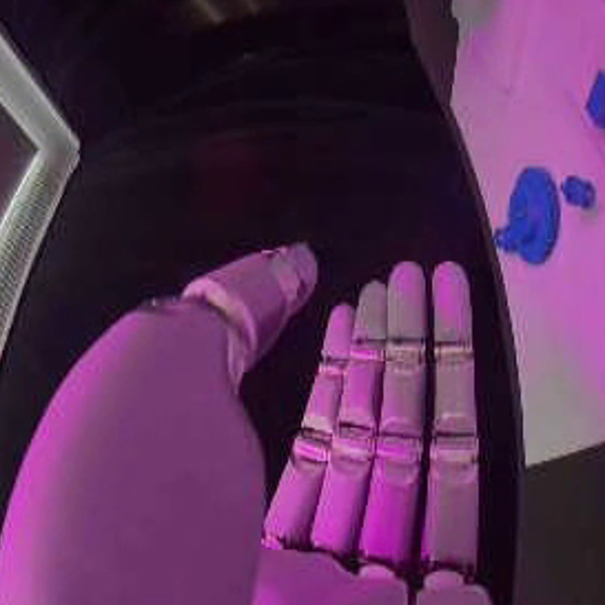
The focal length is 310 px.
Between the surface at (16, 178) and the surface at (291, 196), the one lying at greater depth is the surface at (16, 178).
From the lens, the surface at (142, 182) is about 103 cm away.
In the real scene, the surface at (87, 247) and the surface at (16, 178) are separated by 69 cm, point to point.
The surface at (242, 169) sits 92 cm from the camera.
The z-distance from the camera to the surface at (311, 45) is 106 cm.
